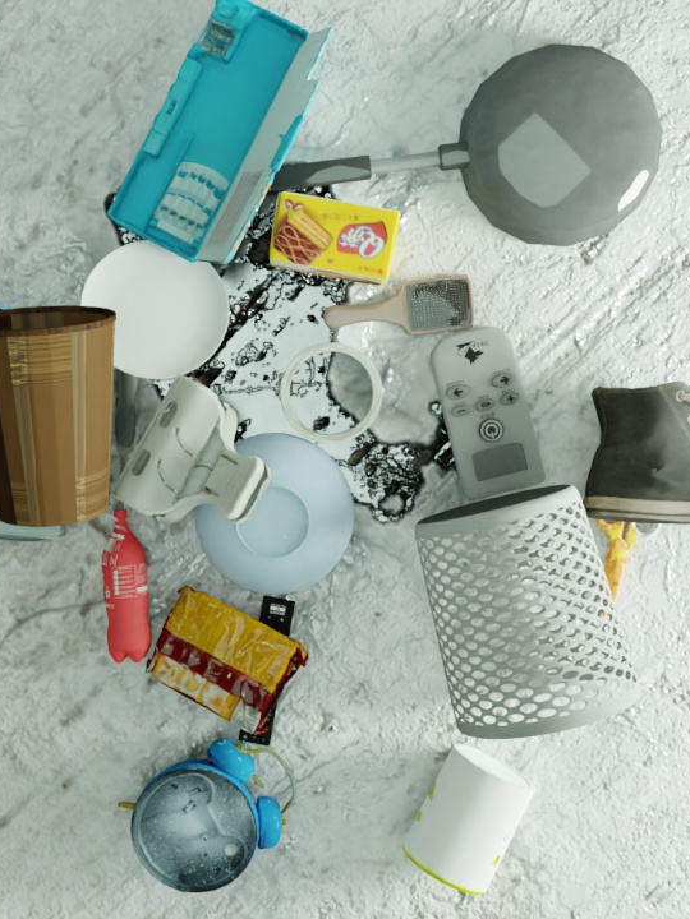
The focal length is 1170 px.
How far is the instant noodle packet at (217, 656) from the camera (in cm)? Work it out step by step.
Edge pixels: (159, 635), (282, 692)
Real span: about 12.4 cm
Apparent span = sqrt((282 - 159)^2 + (692 - 635)^2) = 136 px
Distance = focal length * real span / apparent span = 1170 * 12.4 / 136 = 106.7 cm
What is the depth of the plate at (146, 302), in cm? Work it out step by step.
Edge pixels: (81, 305), (229, 305)
Real span: about 13.5 cm
Apparent span = 229 - 81 = 148 px
Distance = focal length * real span / apparent span = 1170 * 13.5 / 148 = 106.7 cm
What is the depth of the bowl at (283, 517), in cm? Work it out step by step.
Edge pixels: (278, 433), (279, 596)
Real span: about 14.7 cm
Apparent span = sqrt((279 - 278)^2 + (596 - 433)^2) = 163 px
Distance = focal length * real span / apparent span = 1170 * 14.7 / 163 = 105.5 cm
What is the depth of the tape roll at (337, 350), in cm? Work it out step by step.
Edge pixels: (279, 392), (383, 392)
Real span: about 9.5 cm
Apparent span = 383 - 279 = 104 px
Distance = focal length * real span / apparent span = 1170 * 9.5 / 104 = 106.9 cm
